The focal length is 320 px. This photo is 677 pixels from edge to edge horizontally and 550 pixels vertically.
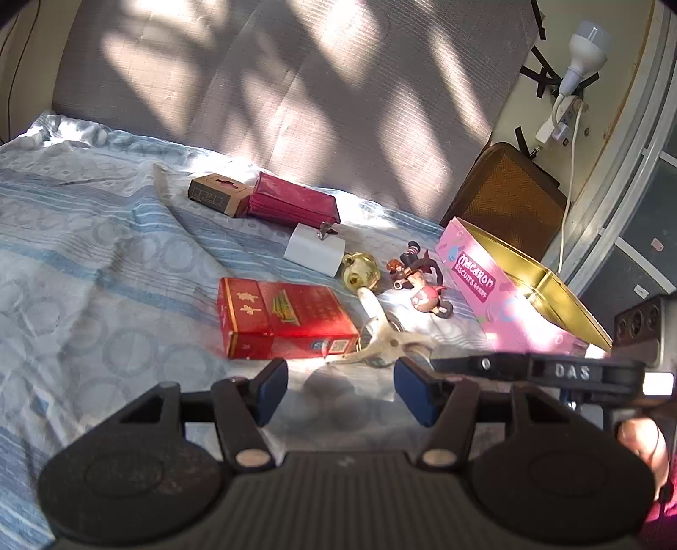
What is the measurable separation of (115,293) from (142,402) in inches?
5.22

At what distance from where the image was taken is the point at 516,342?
31.0cm

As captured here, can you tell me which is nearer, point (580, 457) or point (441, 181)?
point (580, 457)

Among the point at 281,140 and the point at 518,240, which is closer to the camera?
the point at 281,140

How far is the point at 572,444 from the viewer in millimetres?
54

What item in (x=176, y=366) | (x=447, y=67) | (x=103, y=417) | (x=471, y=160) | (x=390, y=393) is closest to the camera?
(x=103, y=417)

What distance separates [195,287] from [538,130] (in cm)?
68.6

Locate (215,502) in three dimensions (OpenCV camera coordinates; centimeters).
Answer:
(-2.5, 4.0, 4.6)

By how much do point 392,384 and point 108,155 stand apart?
46.6 centimetres

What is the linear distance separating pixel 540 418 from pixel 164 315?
201 mm

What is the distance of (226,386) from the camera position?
91 millimetres

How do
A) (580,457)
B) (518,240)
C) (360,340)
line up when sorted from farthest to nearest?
(518,240) > (360,340) > (580,457)

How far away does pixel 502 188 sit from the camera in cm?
56.1

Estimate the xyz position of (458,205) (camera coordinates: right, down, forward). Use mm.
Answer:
(220, -169, 578)

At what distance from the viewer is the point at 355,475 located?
2.15 inches

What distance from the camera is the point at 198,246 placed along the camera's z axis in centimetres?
23.0

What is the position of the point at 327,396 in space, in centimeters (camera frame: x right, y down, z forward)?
(-1.1, 6.5, 18.8)

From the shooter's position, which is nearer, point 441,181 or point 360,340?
point 360,340

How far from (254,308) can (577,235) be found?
84.5cm

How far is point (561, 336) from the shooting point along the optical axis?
0.298 m

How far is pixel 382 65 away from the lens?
39.8cm

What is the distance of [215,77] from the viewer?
14.08 inches

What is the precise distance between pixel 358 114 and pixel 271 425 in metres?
0.462
